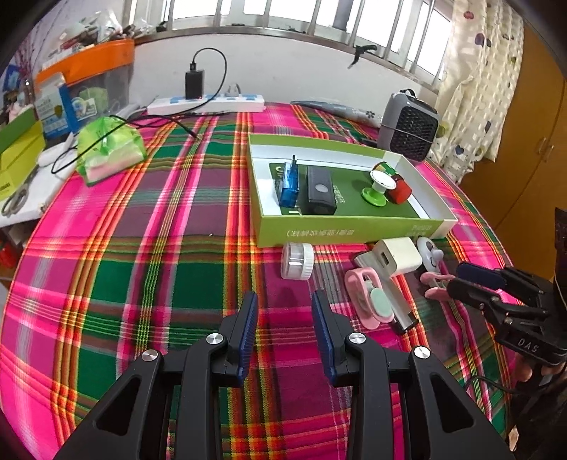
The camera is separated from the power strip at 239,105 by 37.7 centimeters.
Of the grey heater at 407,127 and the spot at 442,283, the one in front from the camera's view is the spot at 442,283.
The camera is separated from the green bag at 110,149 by 18.0 centimeters.
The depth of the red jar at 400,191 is 23.5 centimeters.
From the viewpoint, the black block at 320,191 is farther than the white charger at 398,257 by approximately 3.1 centimeters.
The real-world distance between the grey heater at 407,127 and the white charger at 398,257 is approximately 27.4 centimeters.
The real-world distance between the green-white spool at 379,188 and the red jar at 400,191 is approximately 3.7 centimeters.
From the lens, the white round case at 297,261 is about 14.3 centimeters away.
